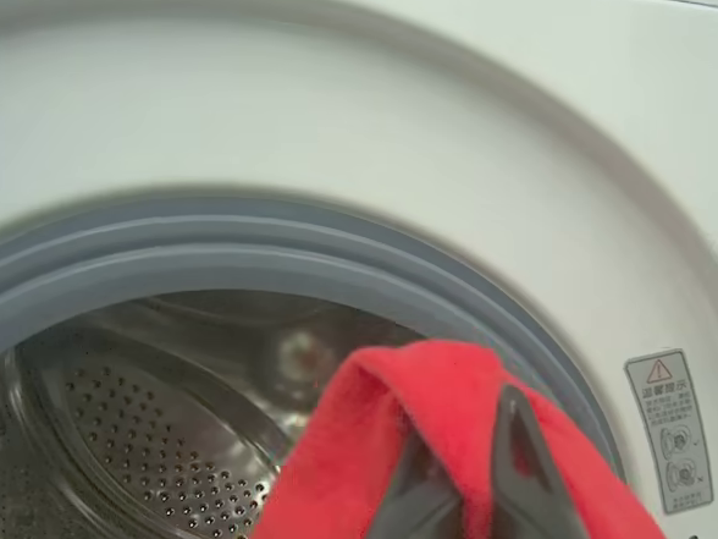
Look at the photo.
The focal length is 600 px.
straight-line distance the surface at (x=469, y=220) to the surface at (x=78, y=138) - 12.0cm
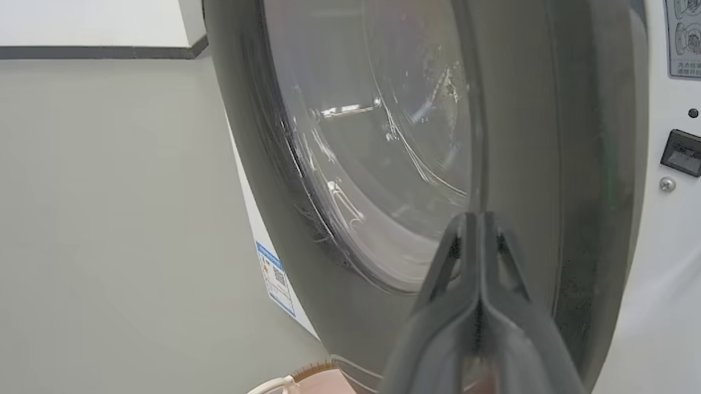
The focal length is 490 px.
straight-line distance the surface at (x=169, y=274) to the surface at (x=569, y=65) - 91.8cm
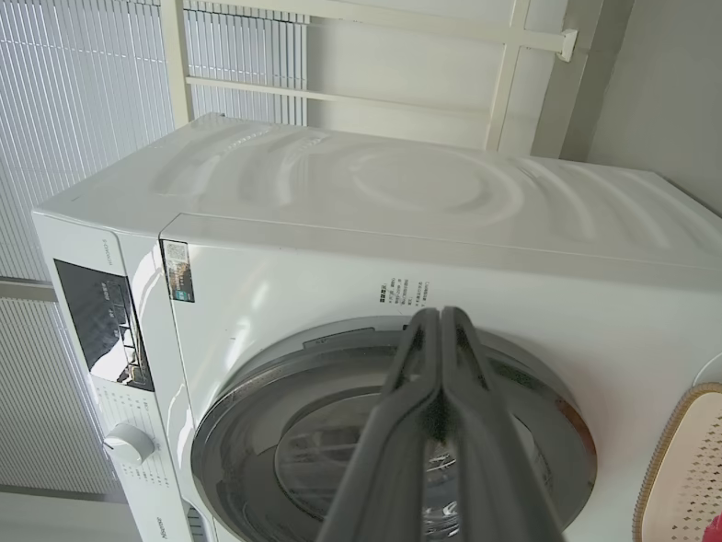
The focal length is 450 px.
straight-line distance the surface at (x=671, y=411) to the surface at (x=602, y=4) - 94.6cm
